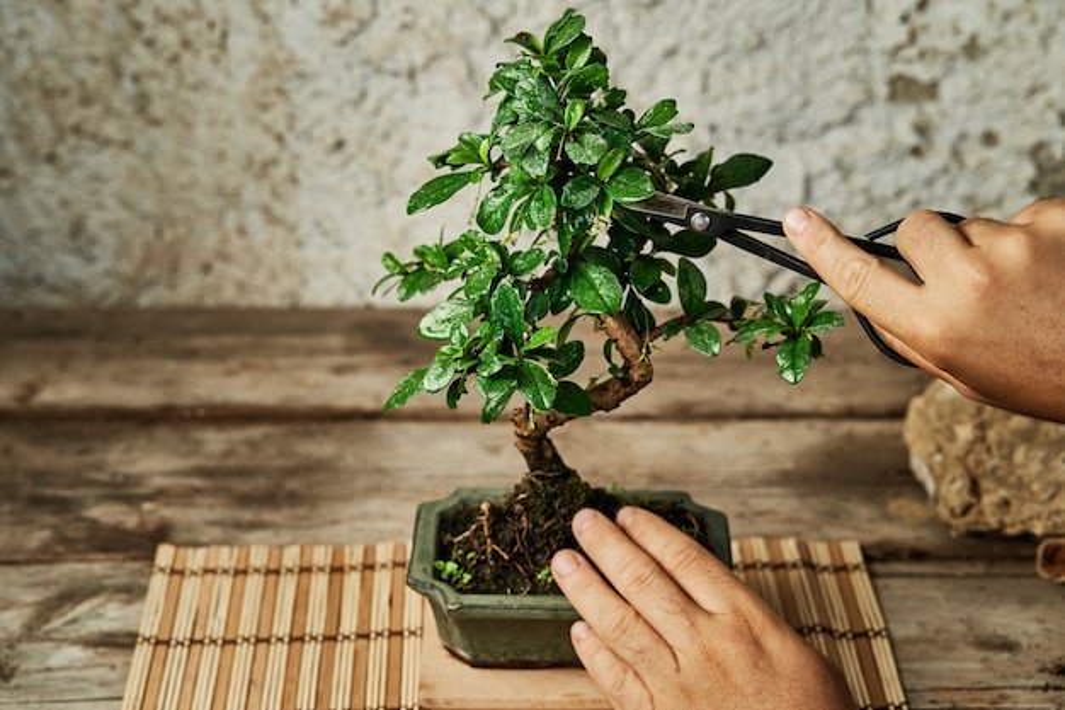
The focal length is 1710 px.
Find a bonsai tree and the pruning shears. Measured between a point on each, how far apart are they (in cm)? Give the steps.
Bonsai tree: at (567, 281), depth ≈ 84.9 cm
Pruning shears: at (768, 251), depth ≈ 82.6 cm
Gap in the image plane ≈ 9.7 cm
Depth gap = 84.9 - 82.6 = 2.3 cm
Straight-line distance = √(gap in the image plane² + depth gap²) = √(9.7² + 2.3²) = 10.0 cm
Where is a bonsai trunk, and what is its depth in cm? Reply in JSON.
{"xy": [597, 394], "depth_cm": 91.6}
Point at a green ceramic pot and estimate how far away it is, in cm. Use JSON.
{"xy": [506, 612], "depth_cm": 91.7}
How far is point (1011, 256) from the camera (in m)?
0.808
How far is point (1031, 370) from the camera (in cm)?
81.7
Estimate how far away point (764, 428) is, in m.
1.216
